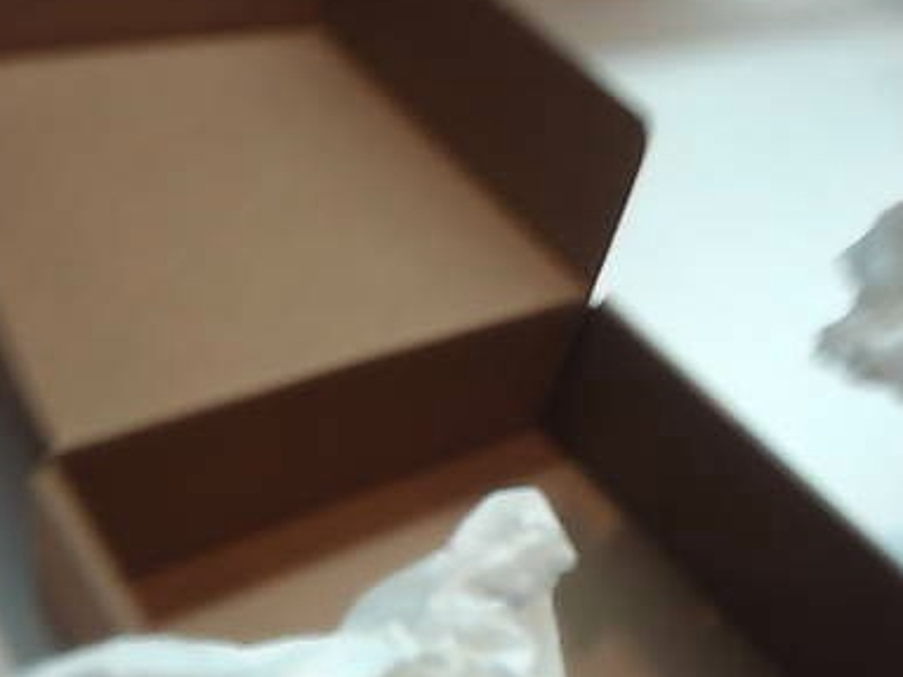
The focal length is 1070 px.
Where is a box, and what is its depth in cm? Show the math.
Location: (269, 201)
Edges: (48, 608), (623, 203)
Apparent span = √((623 - 48)² + (608 - 203)²) = 703 px
Actual span ≈ 22.9 cm
Depth = focal length × actual span / apparent span = 1070 × 22.9 / 703 = 34.9 cm
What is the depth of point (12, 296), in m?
0.310
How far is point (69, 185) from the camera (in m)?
0.351
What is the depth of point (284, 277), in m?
0.344
